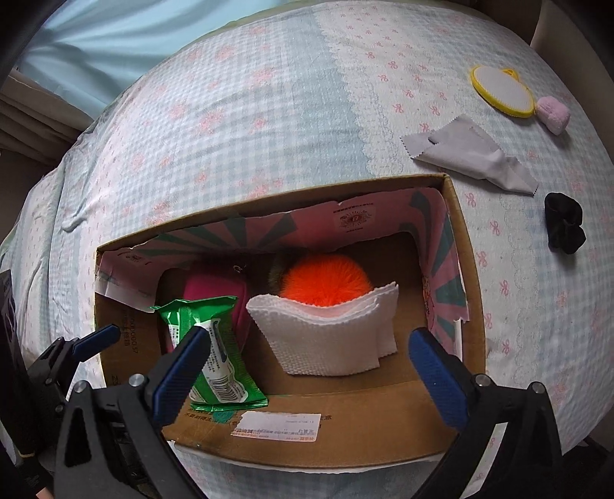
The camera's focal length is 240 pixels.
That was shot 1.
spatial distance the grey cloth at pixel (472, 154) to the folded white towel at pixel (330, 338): 9.5 inches
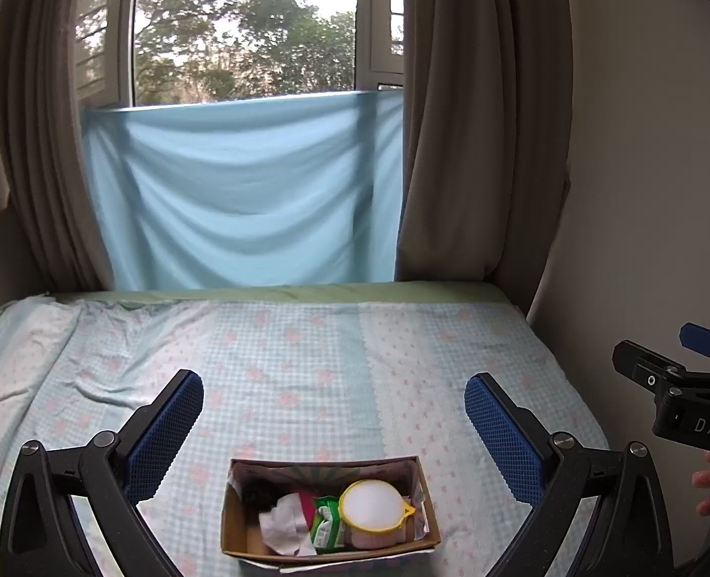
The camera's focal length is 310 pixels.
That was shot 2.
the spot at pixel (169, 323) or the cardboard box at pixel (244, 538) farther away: the spot at pixel (169, 323)
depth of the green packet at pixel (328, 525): 15.2 inches
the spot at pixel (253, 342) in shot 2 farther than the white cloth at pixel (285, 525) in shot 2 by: 16.4 inches
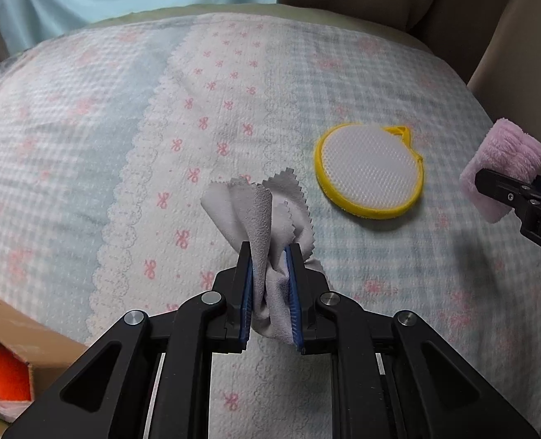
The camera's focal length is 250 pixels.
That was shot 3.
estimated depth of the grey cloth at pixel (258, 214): 4.4 inches
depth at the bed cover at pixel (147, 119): 9.7 inches
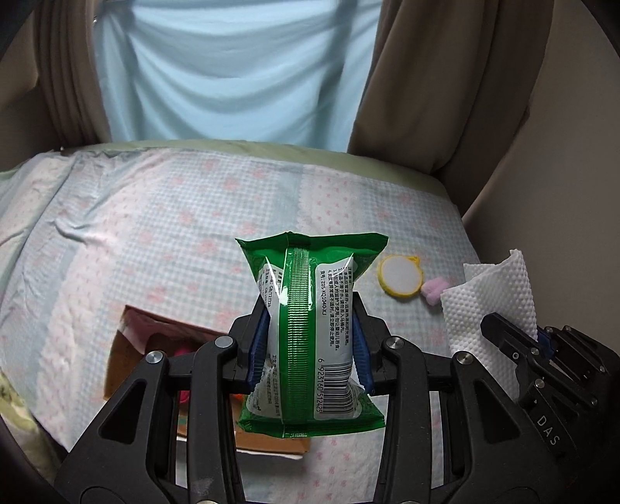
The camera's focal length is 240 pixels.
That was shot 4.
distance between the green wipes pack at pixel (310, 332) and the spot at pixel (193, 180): 26.1 inches
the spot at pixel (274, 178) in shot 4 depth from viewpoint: 26.2 inches
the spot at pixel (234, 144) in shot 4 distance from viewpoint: 29.8 inches
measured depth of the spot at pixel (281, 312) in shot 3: 4.1 inches
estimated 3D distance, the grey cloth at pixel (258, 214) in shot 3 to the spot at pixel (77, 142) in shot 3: 10.6 inches
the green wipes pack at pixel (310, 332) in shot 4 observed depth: 3.7 inches
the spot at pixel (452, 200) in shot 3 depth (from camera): 8.8 inches
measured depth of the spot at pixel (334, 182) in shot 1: 9.1 inches
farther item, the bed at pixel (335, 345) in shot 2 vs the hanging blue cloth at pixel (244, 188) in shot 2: the hanging blue cloth
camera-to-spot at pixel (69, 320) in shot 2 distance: 28.6 inches
